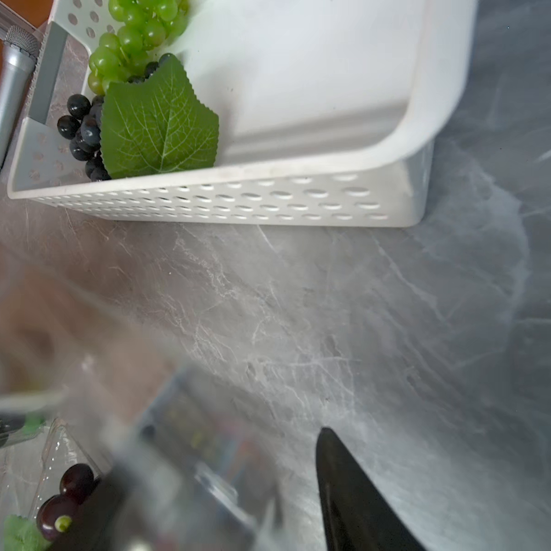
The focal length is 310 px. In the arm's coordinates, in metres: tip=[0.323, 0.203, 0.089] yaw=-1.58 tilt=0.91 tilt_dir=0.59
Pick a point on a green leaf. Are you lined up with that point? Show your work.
Green leaf: at (158, 125)
Where the gripper would land if lowered vertically: (328, 409)
Gap right in the image ≈ -0.069 m
Gap up in the image ≈ 0.147 m
Image right, in the arm's axes = (cos(yaw), sin(yaw)) = (cos(-1.58), sin(-1.58)) = (-0.009, -1.000)
Image up, in the arm's axes = (-sin(yaw), cos(yaw)) = (1.000, -0.009)
Move = gap right × image right + gap up × image up = -0.069 × (-0.009, -1.000) + 0.147 × (1.000, -0.009) = (0.148, 0.068) m
New position = tip + move = (0.323, 0.203) + (0.148, 0.068) = (0.471, 0.271) m
Distance to move = √(0.148² + 0.068²) = 0.163 m
Lined up (within 0.02 m)? 0.163 ≥ 0.02, so no
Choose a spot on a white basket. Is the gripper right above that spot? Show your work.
White basket: at (332, 85)
Where the gripper would land if lowered vertically: (328, 409)
Gap right in the image ≈ 0.016 m
Gap up in the image ≈ 0.170 m
Image right, in the arm's axes = (cos(yaw), sin(yaw)) = (cos(-1.58), sin(-1.58)) = (-0.009, -1.000)
Image up, in the arm's axes = (-sin(yaw), cos(yaw)) = (1.000, -0.009)
Move = gap right × image right + gap up × image up = 0.016 × (-0.009, -1.000) + 0.170 × (1.000, -0.009) = (0.170, -0.018) m
New position = tip + move = (0.323, 0.203) + (0.170, -0.018) = (0.493, 0.185) m
Distance to move = √(0.170² + (-0.018)²) = 0.171 m
Lined up (within 0.02 m)? 0.171 ≥ 0.02, so no
